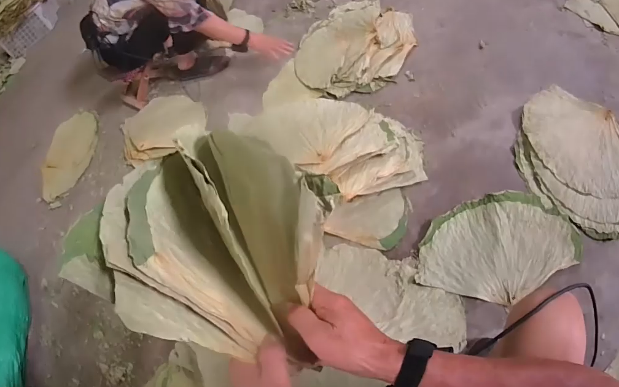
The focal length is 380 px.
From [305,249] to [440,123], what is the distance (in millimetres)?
838

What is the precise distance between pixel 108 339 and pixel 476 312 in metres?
1.029

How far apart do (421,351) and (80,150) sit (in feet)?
5.694

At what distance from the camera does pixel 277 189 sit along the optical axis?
1.007ft

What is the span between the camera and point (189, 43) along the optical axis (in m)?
1.361

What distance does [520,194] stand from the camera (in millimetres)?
812

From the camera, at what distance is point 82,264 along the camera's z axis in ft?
0.883

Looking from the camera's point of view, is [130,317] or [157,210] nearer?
[130,317]

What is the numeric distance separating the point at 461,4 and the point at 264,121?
0.860 metres

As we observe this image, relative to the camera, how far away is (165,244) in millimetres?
302

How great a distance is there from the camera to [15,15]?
8.995 feet

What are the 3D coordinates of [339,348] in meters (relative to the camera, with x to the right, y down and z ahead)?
(0.030, 0.139, 0.318)

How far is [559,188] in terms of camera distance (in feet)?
2.539

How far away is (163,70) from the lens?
1.525 meters

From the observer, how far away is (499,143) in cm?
92.1

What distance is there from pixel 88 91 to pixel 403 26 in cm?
171.7

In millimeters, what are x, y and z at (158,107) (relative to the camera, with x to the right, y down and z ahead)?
(-637, -358, 1475)

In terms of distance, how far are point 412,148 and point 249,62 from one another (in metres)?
0.779

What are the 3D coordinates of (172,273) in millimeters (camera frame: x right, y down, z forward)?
(-109, 68, 290)
